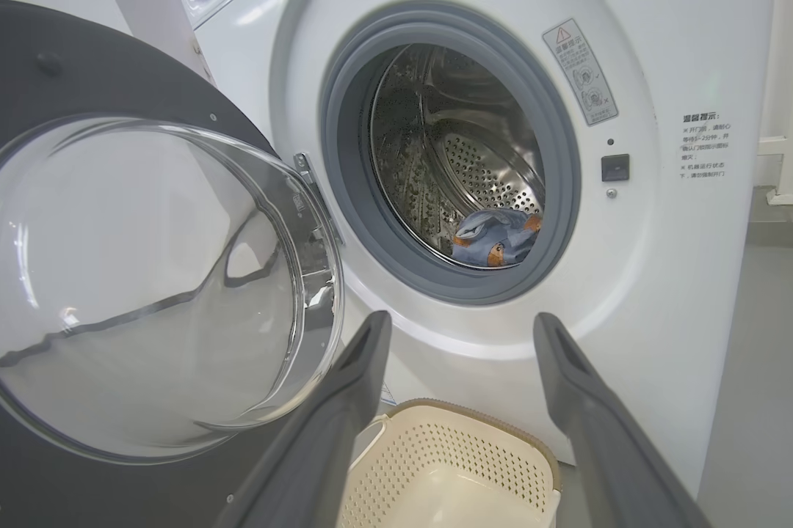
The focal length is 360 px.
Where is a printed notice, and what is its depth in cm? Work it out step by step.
Position in the image: (564, 39)
Edges: (558, 26), (606, 119)
Size in the image = sqrt((606 - 558)^2 + (119 - 26)^2) = 105 px
True size: about 8.0 cm
Depth = focal length * true size / size in the image = 360 * 8.0 / 105 = 27.4 cm
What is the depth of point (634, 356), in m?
0.364
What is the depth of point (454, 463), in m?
0.566
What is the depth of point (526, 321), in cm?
44.4
